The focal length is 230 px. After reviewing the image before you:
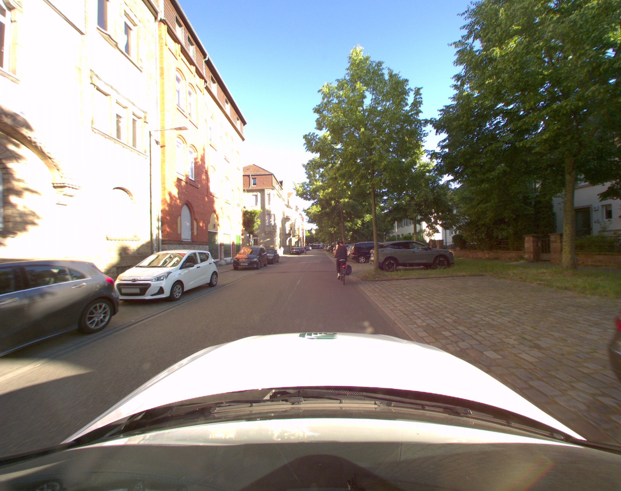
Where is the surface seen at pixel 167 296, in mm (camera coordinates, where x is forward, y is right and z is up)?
(6735, -4268, -1501)

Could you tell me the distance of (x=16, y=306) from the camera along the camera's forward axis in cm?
320

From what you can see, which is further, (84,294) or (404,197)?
(404,197)

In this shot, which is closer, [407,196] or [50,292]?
[50,292]

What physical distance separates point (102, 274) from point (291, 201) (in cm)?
5976

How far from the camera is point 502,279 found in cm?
821

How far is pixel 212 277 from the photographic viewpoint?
9350 millimetres

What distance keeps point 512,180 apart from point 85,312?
14976 millimetres

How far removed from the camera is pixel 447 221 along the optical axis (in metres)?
17.6

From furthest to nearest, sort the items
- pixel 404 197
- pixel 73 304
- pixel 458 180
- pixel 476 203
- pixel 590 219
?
pixel 404 197
pixel 590 219
pixel 476 203
pixel 458 180
pixel 73 304

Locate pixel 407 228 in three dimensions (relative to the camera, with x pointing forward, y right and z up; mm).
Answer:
(41629, 16654, 2754)

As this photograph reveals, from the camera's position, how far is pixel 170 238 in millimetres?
12214

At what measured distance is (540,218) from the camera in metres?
13.6

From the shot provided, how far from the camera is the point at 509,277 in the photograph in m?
8.31

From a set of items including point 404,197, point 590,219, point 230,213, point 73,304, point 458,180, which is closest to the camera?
point 73,304

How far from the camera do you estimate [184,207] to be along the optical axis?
1387cm

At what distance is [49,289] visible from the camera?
363cm

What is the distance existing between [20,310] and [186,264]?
4.36 meters

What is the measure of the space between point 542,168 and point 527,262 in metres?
5.61

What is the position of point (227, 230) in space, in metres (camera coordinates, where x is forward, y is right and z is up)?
(20.62, -7.78, 1.15)

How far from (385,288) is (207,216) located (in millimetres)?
14034

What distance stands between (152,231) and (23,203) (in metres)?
4.91
